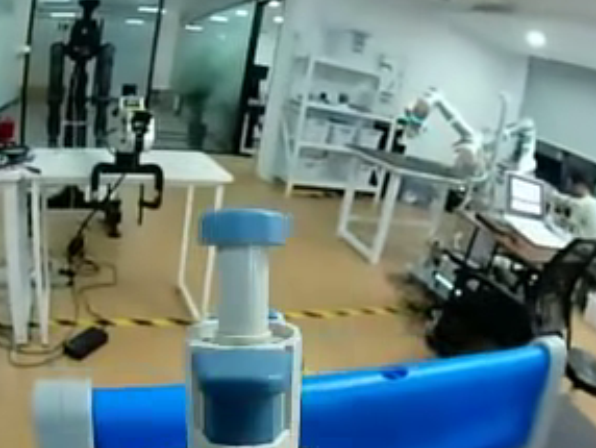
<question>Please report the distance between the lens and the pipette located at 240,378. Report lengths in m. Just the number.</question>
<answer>0.08</answer>
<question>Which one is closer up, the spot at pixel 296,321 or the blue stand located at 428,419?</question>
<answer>blue stand located at 428,419</answer>
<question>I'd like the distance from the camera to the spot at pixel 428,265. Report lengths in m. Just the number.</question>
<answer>3.03</answer>
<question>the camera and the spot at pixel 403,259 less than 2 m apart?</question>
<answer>No.</answer>
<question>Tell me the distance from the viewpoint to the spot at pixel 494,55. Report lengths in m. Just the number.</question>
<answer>5.35</answer>
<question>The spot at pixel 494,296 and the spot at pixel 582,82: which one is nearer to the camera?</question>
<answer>spot at pixel 494,296</answer>
